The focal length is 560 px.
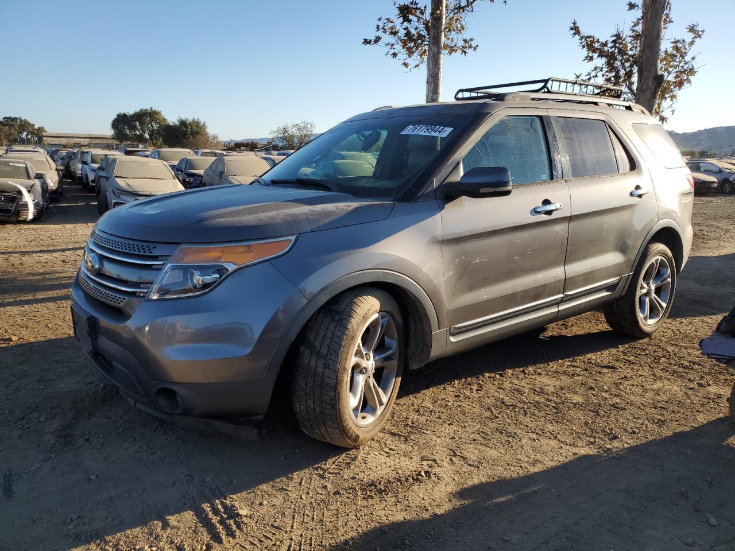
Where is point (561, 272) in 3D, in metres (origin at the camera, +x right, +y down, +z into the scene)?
(1.38, -0.02, 3.96)

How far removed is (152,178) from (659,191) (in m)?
10.8

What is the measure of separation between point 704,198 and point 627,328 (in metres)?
22.5

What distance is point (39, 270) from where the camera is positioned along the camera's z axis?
24.5 ft

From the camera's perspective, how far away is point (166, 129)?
64.2m

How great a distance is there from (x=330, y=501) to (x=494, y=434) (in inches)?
44.9

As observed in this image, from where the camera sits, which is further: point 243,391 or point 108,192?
point 108,192

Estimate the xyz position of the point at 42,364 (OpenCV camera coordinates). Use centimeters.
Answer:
(-242, 67, 416)

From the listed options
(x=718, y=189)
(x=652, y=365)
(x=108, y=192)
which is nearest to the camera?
(x=652, y=365)

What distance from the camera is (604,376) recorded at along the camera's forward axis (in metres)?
4.20

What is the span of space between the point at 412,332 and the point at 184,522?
5.13 feet

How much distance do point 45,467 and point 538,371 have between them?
10.9 ft

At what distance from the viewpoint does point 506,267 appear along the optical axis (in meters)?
3.59

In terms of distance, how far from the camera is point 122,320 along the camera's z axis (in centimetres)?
279

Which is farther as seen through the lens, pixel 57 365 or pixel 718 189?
pixel 718 189

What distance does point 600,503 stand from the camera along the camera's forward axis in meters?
2.68

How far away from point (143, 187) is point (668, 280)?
1027 centimetres

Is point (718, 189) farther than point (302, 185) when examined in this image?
Yes

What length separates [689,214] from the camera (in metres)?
5.14

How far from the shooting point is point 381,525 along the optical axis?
2.51 m

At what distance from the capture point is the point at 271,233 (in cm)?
272

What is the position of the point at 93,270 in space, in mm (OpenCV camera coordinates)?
(-1531, -31, 3123)

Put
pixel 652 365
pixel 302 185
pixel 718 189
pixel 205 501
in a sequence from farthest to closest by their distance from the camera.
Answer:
pixel 718 189, pixel 652 365, pixel 302 185, pixel 205 501
